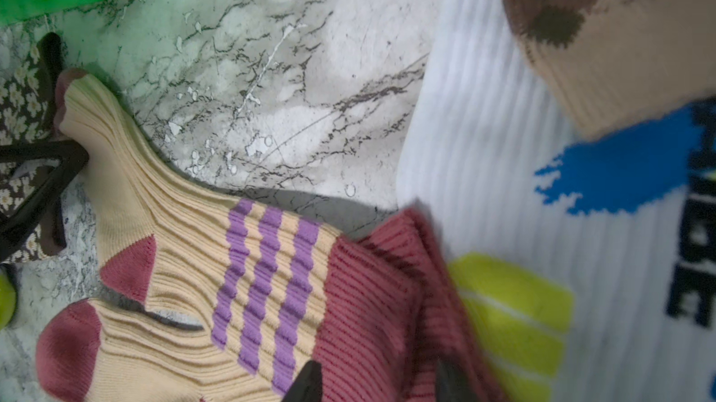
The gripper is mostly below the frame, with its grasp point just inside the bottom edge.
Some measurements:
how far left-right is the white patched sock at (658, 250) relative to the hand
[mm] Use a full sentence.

Compared with the fingertips, the white patched sock at (658, 250) sits off to the side by 70 mm to the right.

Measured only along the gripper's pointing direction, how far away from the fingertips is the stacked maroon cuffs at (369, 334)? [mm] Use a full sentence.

Measured along the approach axis, the fingertips are short of the stacked maroon cuffs at (369, 334) by 20 mm.

